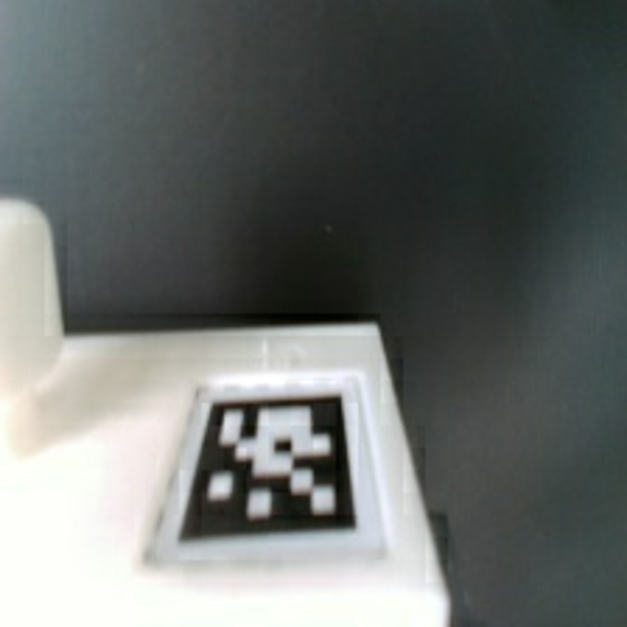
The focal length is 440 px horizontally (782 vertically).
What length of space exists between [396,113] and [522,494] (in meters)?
0.06

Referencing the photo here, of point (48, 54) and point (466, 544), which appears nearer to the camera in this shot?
point (48, 54)

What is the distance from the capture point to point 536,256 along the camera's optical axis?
0.334 feet

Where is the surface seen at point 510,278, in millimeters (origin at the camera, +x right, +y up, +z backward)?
(45, 4, -103)

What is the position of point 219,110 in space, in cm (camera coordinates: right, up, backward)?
(-2.1, 2.4, -9.5)

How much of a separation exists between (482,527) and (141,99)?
0.329 ft

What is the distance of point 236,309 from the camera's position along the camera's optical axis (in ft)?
0.34

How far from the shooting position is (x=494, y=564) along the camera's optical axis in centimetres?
11.7

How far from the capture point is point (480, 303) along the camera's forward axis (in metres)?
0.10

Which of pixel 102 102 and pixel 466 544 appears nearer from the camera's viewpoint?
pixel 102 102

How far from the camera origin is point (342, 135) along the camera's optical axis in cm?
9.6

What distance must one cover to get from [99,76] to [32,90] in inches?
0.56

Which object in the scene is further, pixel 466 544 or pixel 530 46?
pixel 466 544

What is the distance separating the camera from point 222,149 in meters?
0.10

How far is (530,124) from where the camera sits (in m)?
0.10

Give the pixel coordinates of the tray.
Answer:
[272,468]

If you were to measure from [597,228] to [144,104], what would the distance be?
10.2 centimetres

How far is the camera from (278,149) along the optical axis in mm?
96
